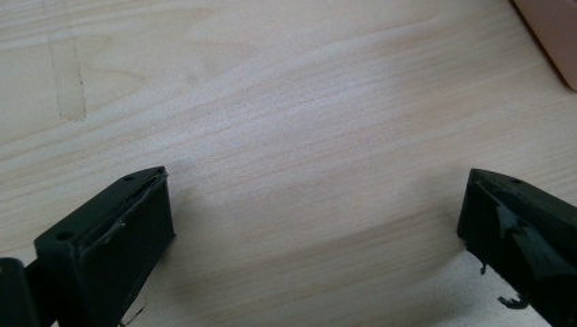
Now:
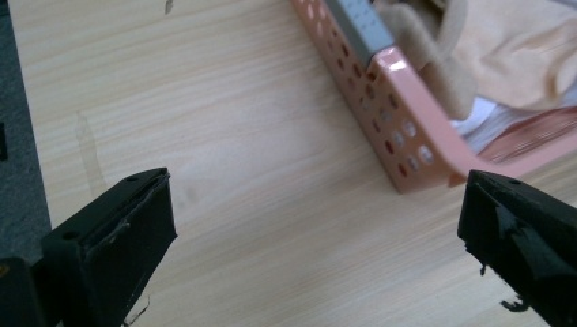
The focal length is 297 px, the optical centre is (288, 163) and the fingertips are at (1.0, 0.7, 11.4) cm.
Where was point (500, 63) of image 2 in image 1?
out of view
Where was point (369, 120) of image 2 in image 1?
out of view
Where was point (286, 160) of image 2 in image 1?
[373, 24]
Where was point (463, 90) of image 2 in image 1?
out of view
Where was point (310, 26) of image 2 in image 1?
out of view
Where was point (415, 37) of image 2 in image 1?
out of view
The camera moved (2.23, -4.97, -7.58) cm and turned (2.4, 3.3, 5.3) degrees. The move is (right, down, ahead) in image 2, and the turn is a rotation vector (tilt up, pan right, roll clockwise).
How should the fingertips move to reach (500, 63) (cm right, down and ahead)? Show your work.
Match in image 1: out of view, so can't triangulate
Depth by eye: about 18.7 cm
Right of the camera: about 13.5 cm
Down from the camera: about -6.4 cm
From the fingertips = (right, down, depth) - fingertips = (13.5, -6.4, 18.7) - (1.0, 0.7, 11.4) = (12.5, -7.1, 7.3) cm
Between the fingers? no
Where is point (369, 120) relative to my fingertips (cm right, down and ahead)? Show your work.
Match in image 1: out of view, so can't triangulate
Depth by eye: about 18.1 cm
Right of the camera = (x - centre x) * depth / focal length = (369 - 288) * 18.1 / 297 = 4.9 cm
Down from the camera = (y - centre y) * depth / focal length = (120 - 163) * 18.1 / 297 = -2.6 cm
From the fingertips = (right, down, depth) - fingertips = (4.9, -2.6, 18.1) - (1.0, 0.7, 11.4) = (3.9, -3.3, 6.7) cm
Between the fingers? no
